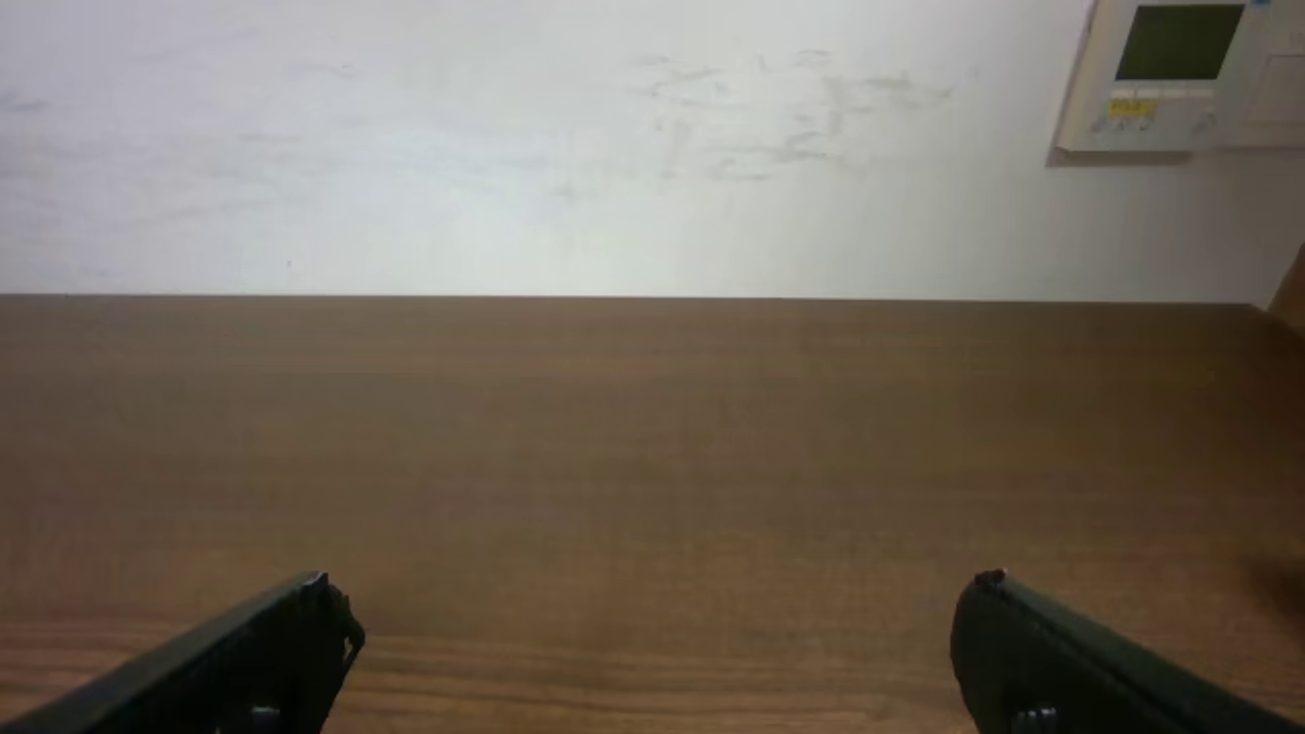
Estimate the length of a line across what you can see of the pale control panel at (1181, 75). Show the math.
Physical span ≈ 13.9 cm
Edges: (1075, 75), (1253, 75)
Apparent span = 1253 - 1075 = 178 px
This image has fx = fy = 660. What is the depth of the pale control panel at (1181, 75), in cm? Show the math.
Distance = focal length × physical span / apparent span = 660 × 13.9 / 178 = 51.5 cm
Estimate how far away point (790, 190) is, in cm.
58.3
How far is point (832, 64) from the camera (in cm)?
53.4
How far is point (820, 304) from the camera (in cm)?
62.0
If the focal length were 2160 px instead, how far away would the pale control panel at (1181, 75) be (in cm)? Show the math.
Distance = focal length × physical span / apparent span = 2160 × 13.9 / 178 = 168.7 cm
